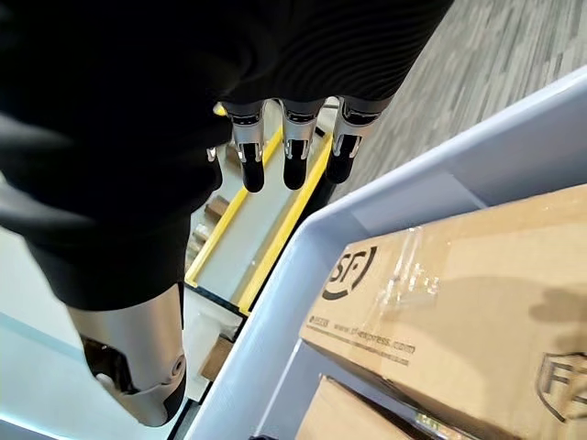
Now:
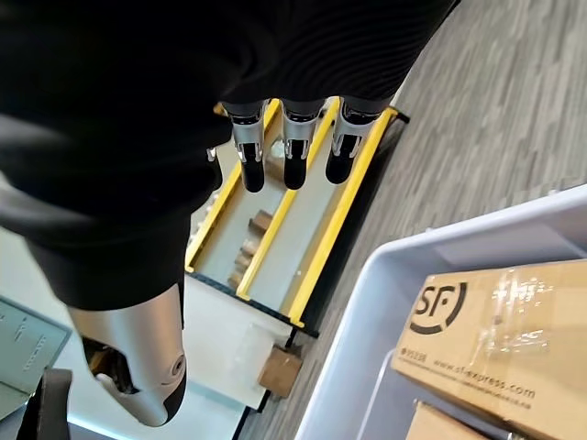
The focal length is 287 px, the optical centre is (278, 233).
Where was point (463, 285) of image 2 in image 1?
[374, 249]
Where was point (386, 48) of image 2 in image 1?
on the gripper
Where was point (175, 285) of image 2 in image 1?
on the gripper
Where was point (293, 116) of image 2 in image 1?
on the gripper
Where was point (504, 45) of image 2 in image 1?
[461, 55]
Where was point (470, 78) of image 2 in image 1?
[428, 84]
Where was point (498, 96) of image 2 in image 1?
[450, 102]
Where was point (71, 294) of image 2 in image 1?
on the gripper
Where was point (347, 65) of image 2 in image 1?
on the gripper
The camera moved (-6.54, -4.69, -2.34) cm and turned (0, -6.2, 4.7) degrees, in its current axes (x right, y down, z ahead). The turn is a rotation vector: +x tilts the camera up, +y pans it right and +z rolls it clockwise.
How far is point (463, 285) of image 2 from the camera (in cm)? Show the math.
Same point in image 1: (374, 249)
Lens distortion: small
Without the rotation = (374, 249) rotated by (0, 6.2, -4.7) degrees = (411, 240)
Parallax in x = 411 − 463 = -52 px
Pixels from centre = 411 − 278 = 133 px
Depth = (focal length × move right − pixels from centre × move ahead) ÷ parallax = (287 × (-6.54) − 133 × (-2.34)) ÷ (-52) = (-1876.98 − (-311.22)) ÷ (-52) = -1565.76 ÷ (-52) = 30.1 cm
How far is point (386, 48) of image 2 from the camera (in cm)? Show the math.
Same point in image 1: it moves with the camera, so can't triangulate
Depth by eye ≈ 7.5 cm
